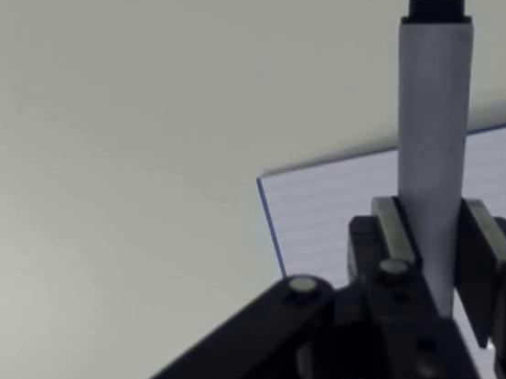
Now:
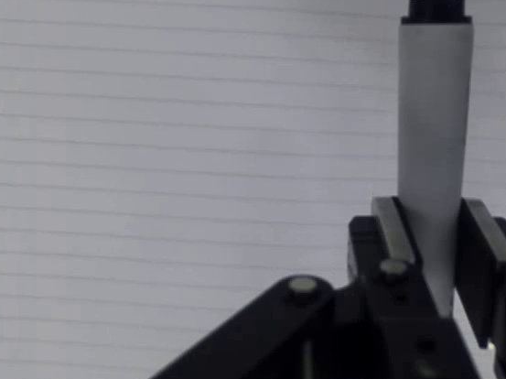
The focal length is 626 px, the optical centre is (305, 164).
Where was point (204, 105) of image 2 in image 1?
hidden
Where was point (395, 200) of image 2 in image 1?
on the gripper
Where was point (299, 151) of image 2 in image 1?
out of view
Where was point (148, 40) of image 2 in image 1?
hidden
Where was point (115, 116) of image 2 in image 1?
hidden
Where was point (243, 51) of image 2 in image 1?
hidden
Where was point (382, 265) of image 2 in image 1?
on the gripper
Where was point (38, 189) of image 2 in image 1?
hidden
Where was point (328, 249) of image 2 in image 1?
out of view
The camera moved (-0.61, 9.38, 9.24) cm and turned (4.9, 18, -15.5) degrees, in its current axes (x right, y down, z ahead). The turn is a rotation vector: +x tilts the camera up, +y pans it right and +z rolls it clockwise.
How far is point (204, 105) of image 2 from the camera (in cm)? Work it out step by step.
Match in image 1: hidden, so can't triangulate
Estimated depth ≈ 21.9 cm
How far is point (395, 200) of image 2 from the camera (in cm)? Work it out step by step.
Match in image 1: it moves with the camera, so can't triangulate
Estimated depth ≈ 16.5 cm
